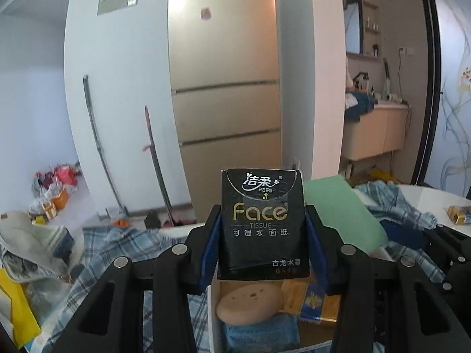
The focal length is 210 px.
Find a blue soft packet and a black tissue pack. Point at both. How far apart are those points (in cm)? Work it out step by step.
Blue soft packet: pixel (276, 330), depth ≈ 16.1 cm
Black tissue pack: pixel (263, 244), depth ≈ 9.8 cm
Offset across the image ≈ 14.1 cm
Depth offset = 16.1 - 9.8 = 6.3 cm
Distance = √(offset across the image² + depth offset²) = √(14.1² + 6.3²) = 15.4 cm
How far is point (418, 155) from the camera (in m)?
1.588
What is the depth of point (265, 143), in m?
1.047
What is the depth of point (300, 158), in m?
1.435
